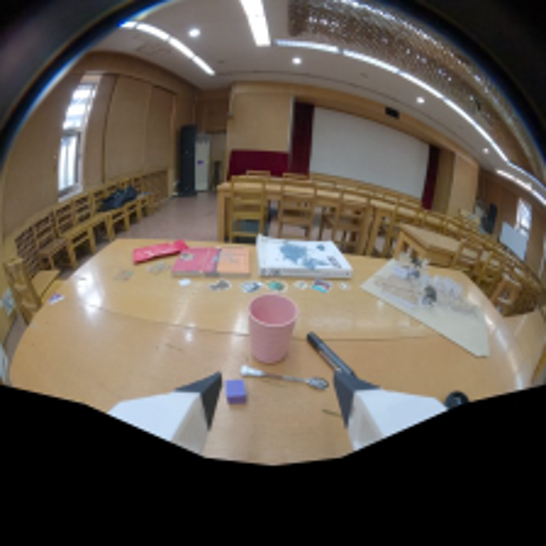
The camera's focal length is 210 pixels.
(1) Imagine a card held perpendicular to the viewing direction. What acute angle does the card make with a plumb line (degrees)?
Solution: 30°
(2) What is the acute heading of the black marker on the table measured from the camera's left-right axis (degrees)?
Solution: 55°
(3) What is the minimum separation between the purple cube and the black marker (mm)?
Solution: 155 millimeters
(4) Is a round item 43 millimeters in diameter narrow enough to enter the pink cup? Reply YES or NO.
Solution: YES
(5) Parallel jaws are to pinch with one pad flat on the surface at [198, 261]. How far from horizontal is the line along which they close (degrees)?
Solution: 89°
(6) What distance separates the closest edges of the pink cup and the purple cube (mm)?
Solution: 61 millimeters
